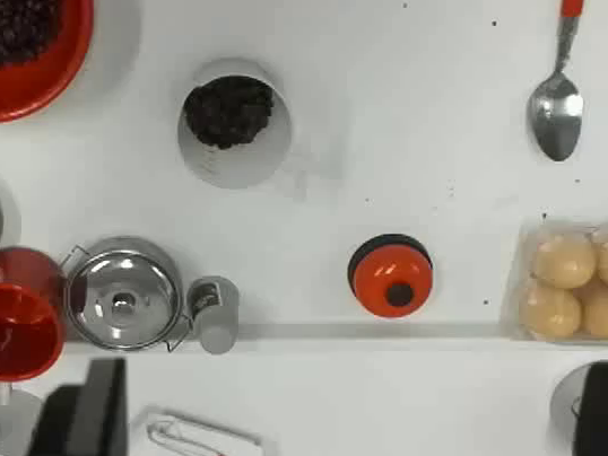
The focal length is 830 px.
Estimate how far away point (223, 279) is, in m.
0.726
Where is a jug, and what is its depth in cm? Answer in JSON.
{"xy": [240, 160], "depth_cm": 67.2}
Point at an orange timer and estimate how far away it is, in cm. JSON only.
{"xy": [391, 278], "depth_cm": 68.5}
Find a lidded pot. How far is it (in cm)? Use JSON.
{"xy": [122, 295], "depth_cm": 69.2}
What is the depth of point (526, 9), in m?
0.616
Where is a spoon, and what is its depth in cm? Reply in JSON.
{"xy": [556, 112], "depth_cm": 63.8}
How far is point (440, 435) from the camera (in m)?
0.821
